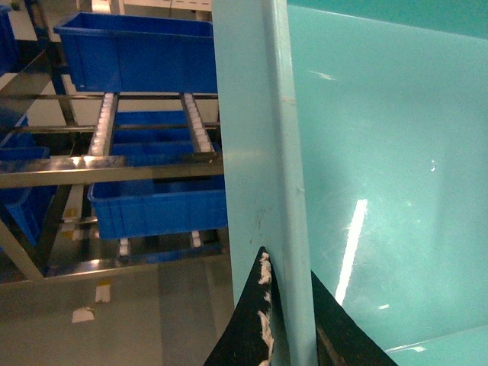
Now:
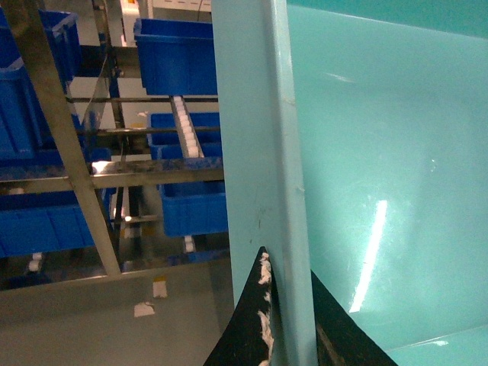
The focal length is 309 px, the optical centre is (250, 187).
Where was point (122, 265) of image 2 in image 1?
[46, 270]
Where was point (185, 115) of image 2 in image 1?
[107, 113]
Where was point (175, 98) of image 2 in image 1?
[107, 95]
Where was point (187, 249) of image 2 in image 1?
[121, 252]
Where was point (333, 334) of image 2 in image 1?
on the gripper
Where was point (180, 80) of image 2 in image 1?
[111, 76]
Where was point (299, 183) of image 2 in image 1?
moved
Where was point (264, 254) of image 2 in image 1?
on the gripper
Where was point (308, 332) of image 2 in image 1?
on the gripper
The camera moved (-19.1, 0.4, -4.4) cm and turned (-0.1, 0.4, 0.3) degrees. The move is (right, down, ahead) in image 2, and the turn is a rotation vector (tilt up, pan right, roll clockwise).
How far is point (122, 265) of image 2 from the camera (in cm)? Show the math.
Same point in image 1: (46, 270)
Lens distortion: small
With the camera's turn undone = (46, 270) rotated by (0.1, -0.4, -0.3) degrees = (43, 271)
Disparity in x = 43 - 122 = -79 px
Pixels from centre = 43 - 250 = -207 px
Depth = (focal length × move right - pixels from centre × move ahead) / disparity = (309 × (-19.1) - (-207) × (-4.4)) / (-79) = (-5901.9 - 910.8) / (-79) = -6812.7 / (-79) = 86.2 cm
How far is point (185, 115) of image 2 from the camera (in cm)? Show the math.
Same point in image 1: (107, 113)
Lens distortion: small
With the camera's turn undone = (107, 113) rotated by (0.1, -0.4, -0.3) degrees = (104, 113)
Disparity in x = 104 - 185 = -81 px
Pixels from centre = 104 - 250 = -146 px
Depth = (focal length × move right - pixels from centre × move ahead) / disparity = (309 × (-19.1) - (-146) × (-4.4)) / (-81) = (-5901.9 - 642.4) / (-81) = -6544.3 / (-81) = 80.8 cm
